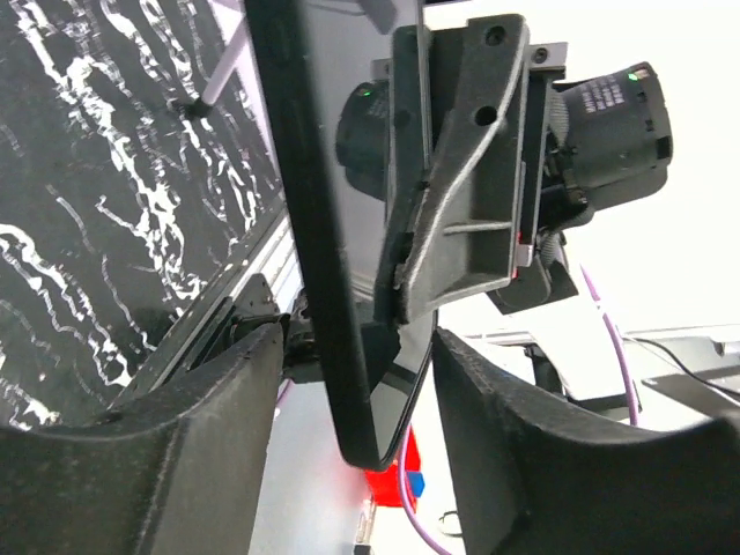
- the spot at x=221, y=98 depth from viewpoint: 0.524 m
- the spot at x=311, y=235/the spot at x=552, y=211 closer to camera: The spot at x=311, y=235
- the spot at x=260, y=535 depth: 0.487 m
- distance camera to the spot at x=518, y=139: 0.169 m
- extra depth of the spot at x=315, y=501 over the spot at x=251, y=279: 0.088 m
